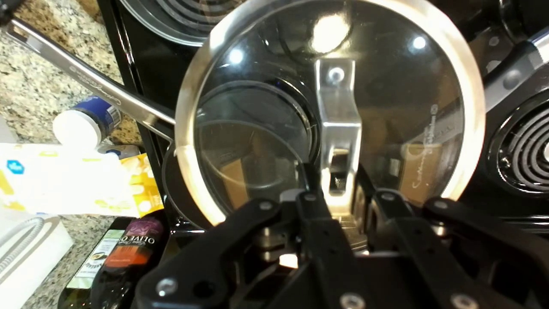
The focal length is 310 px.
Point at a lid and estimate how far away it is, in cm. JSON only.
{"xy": [332, 84], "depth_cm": 16.5}
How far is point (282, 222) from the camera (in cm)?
12.0
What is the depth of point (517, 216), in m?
0.525
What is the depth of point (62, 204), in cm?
57.8
